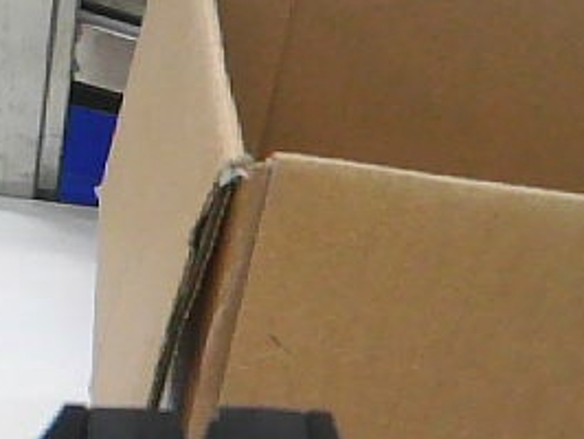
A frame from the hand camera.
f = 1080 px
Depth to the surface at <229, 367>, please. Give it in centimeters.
Estimated at 23.3 cm.
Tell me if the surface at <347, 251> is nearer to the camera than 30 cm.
Yes
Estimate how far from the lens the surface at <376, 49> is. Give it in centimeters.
Close to 49.5 cm.
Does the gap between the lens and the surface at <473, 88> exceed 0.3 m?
Yes
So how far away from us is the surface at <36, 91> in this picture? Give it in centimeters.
I'd estimate 71.4 cm.
